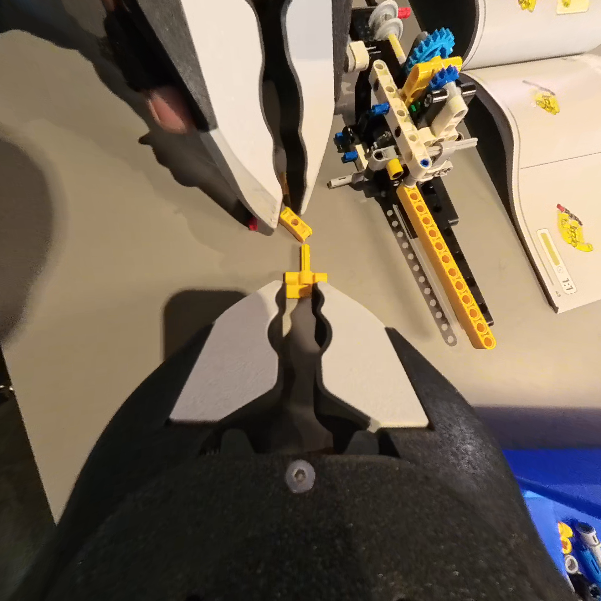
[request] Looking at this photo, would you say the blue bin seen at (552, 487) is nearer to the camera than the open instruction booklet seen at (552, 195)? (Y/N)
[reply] Y
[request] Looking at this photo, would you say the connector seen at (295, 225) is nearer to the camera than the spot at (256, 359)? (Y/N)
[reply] N
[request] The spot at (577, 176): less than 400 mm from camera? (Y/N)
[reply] Y
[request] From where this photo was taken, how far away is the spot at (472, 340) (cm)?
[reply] About 13.6 cm from the camera.
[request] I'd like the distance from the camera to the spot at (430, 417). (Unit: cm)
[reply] I'd say 6.5 cm.
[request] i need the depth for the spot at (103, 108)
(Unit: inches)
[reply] Somewhere near 6.3 in.
